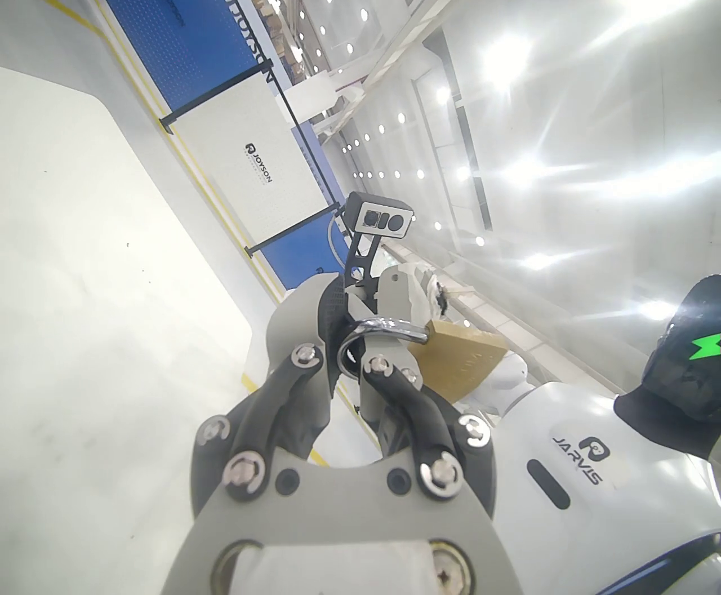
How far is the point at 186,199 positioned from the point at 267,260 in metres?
1.086

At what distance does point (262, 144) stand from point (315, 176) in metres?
0.605

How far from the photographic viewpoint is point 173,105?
7.896 feet

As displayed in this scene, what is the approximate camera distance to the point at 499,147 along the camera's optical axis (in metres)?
4.559

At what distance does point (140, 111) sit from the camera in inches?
86.16

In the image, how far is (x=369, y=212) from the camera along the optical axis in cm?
26.6

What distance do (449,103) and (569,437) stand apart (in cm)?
640.1

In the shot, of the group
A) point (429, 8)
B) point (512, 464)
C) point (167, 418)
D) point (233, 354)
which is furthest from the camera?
point (429, 8)

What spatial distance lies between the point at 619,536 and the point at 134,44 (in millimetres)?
3841

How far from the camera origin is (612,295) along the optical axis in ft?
12.783

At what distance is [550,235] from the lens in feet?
14.628

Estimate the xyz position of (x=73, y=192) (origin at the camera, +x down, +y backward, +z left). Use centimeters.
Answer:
(-14.1, -33.9, 37.7)

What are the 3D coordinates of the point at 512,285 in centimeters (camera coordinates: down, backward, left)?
(-25.3, -569.2, -346.7)

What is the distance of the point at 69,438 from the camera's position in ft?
0.708

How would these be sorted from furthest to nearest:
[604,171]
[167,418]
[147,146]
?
[604,171]
[147,146]
[167,418]

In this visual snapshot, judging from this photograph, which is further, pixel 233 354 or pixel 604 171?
pixel 604 171

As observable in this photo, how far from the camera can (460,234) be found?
658.1cm

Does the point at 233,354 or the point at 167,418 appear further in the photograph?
the point at 233,354

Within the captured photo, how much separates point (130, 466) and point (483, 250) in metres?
6.783

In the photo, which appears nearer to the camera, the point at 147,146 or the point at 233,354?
the point at 233,354

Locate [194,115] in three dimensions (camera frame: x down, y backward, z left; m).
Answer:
(-1.736, -2.468, 1.488)

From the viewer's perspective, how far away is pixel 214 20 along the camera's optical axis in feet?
7.091

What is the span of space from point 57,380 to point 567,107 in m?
5.101
